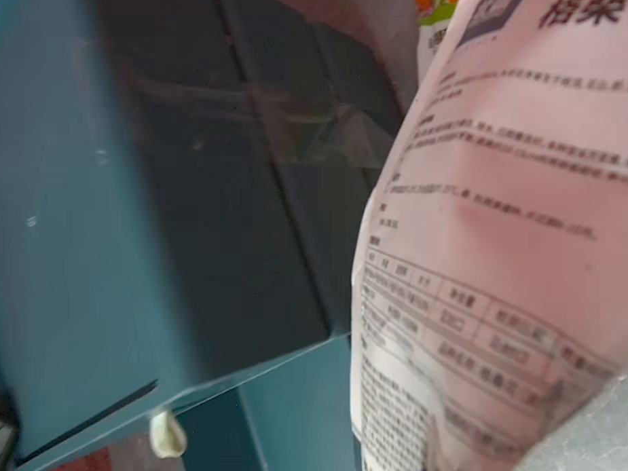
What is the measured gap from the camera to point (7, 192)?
28.4 cm

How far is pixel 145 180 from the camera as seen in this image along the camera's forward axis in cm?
19.9

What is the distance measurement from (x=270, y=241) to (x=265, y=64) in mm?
105

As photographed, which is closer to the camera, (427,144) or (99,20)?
(427,144)

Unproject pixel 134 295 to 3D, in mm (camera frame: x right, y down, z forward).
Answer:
(-65, 22, 199)

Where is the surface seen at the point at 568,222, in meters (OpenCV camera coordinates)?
(0.049, -0.002, 0.079)

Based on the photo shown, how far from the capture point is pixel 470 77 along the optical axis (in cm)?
11.8

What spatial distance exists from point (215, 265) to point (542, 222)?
5.67 inches

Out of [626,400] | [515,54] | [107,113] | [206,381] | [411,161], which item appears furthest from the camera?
[626,400]

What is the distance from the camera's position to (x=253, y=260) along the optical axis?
0.698 ft

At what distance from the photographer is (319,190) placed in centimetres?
25.9

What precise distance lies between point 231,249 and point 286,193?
4.7 centimetres

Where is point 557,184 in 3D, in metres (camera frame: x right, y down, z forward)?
(0.049, -0.010, 0.084)

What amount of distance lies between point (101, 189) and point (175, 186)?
2.9cm

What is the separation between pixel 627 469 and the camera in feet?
0.823

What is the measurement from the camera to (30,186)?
0.862 feet

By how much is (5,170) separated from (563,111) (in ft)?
0.929

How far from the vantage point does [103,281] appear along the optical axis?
21.8 cm

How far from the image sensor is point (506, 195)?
3.72 inches

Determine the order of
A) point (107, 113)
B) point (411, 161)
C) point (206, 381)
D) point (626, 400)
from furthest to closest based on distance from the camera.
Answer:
point (626, 400) > point (107, 113) > point (206, 381) > point (411, 161)

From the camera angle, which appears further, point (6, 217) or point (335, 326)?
point (6, 217)

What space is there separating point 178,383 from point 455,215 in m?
0.122

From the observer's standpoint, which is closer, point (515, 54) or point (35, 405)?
point (515, 54)
